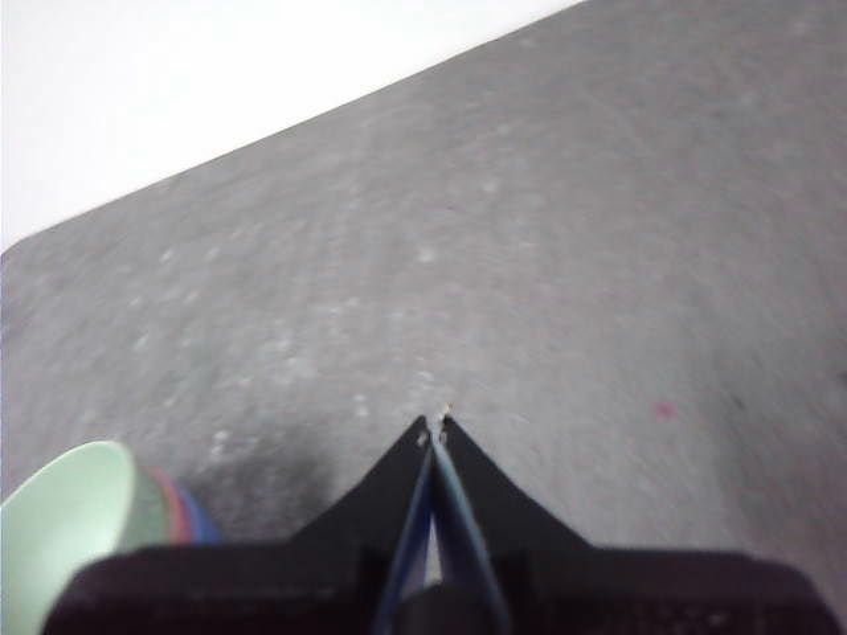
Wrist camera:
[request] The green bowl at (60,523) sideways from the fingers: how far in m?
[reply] left: 0.219 meters
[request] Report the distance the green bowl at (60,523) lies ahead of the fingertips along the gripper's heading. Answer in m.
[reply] approx. 0.168 meters
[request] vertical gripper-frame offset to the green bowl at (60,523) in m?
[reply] down: 0.168 meters
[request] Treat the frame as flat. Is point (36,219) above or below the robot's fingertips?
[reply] above
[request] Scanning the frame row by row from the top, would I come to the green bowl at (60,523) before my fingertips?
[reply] no
